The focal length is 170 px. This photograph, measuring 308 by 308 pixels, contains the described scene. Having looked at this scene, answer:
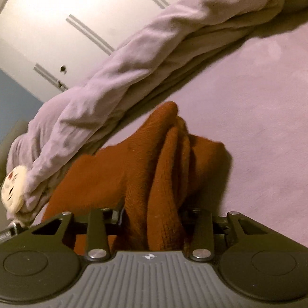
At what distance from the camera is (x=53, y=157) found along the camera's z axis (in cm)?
54.1

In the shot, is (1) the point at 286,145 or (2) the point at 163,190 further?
(1) the point at 286,145

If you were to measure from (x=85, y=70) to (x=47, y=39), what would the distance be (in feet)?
2.310

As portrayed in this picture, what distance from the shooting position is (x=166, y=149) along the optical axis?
4.40 inches

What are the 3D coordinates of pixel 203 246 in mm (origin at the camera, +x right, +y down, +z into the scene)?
(19, 35, 60)

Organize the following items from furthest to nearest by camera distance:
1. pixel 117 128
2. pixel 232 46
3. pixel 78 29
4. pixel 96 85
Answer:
pixel 78 29, pixel 117 128, pixel 96 85, pixel 232 46

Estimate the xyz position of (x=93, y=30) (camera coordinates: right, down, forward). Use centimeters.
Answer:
(-67.8, -140.6, 156.6)

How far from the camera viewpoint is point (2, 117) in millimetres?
1537

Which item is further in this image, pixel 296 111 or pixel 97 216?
pixel 296 111

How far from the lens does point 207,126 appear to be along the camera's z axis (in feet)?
0.719

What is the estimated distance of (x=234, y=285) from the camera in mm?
37

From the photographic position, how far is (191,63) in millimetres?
329

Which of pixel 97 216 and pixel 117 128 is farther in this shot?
pixel 117 128

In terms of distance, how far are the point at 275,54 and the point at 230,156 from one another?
0.597ft

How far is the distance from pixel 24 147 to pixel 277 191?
3.536 feet

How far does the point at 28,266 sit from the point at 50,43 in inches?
96.00

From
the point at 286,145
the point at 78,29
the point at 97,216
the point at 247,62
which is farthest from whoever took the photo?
the point at 78,29

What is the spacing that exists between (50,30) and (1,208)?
2.002 meters

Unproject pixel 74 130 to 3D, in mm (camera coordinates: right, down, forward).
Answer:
(-236, -73, 492)

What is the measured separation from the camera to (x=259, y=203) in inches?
4.66

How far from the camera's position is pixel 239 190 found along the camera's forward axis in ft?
0.460

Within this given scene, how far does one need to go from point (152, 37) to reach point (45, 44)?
2190 mm

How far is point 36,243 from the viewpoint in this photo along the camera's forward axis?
0.052 metres
